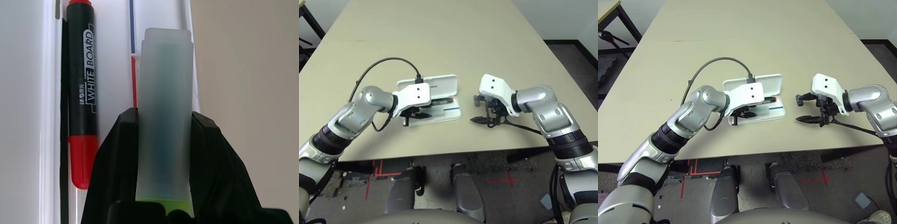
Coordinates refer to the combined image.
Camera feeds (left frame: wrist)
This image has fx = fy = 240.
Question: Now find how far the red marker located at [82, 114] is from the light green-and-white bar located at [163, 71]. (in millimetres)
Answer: About 65mm, straight-line.

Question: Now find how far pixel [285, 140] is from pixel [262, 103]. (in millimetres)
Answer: About 25mm, straight-line.

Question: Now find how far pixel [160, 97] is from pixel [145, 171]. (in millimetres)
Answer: About 33mm, straight-line.

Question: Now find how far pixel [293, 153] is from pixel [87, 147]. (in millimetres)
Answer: About 120mm, straight-line.

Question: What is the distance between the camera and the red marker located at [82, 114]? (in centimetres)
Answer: Roughly 14.8cm from the viewpoint.

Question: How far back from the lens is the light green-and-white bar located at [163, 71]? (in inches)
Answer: 4.3in or so.

